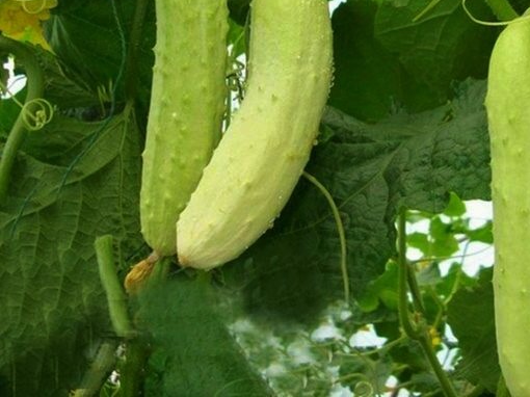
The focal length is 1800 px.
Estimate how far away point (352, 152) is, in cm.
111.8
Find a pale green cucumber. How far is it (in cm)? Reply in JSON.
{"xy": [184, 71], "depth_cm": 96.7}
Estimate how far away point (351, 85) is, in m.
1.363
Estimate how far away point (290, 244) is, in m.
1.093
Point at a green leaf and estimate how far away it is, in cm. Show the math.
Pixel: (363, 203)
Edges: (248, 300), (483, 95)
Apparent size = sqrt((483 - 248)**2 + (300 - 95)**2) = 312 px
True size ~ 18.7 cm
Distance = focal length * true size / apparent size = 1800 * 18.7 / 312 = 107.9 cm
